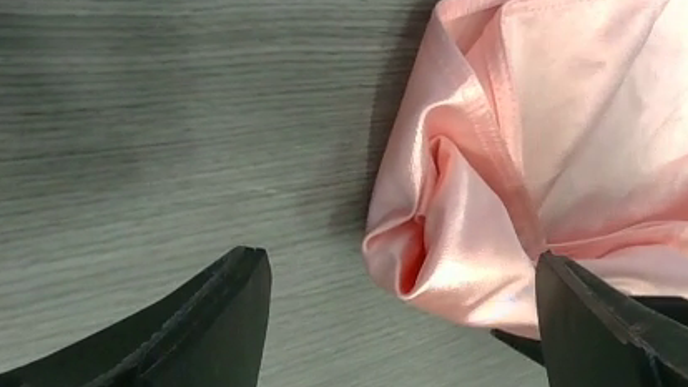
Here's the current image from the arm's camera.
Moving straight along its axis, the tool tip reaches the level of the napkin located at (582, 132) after 4.3 in.
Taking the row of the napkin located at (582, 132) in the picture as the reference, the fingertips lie below it.
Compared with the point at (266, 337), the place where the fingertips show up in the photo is higher.
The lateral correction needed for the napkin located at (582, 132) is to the right.
